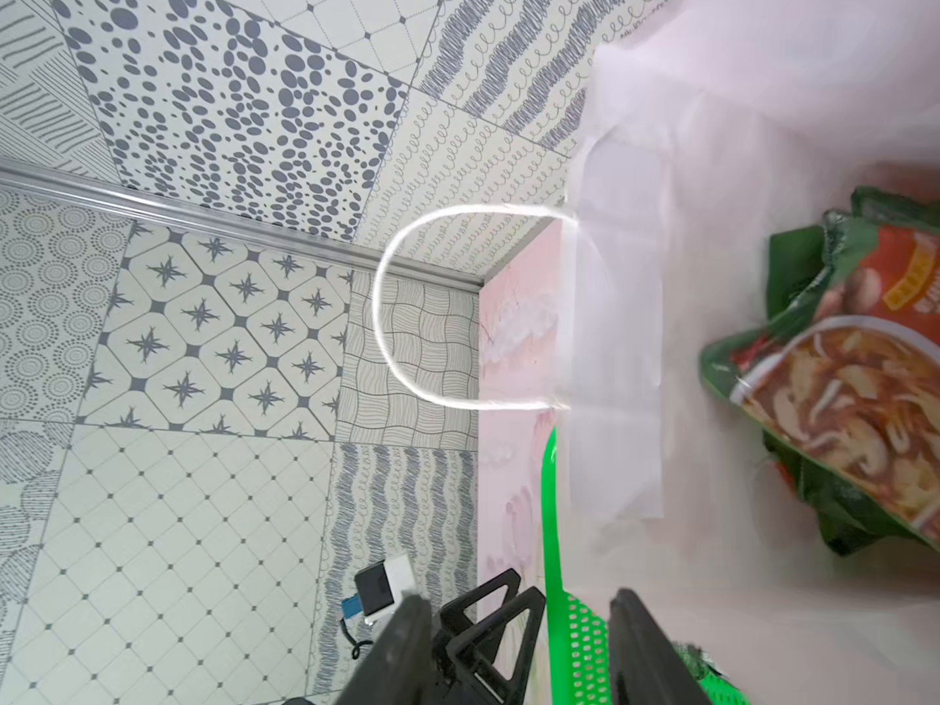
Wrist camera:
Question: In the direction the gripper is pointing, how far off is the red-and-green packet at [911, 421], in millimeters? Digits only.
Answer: 99

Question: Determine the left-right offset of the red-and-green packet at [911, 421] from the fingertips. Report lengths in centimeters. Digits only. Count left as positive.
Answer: -17.1

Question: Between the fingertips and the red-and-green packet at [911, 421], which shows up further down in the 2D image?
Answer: the fingertips

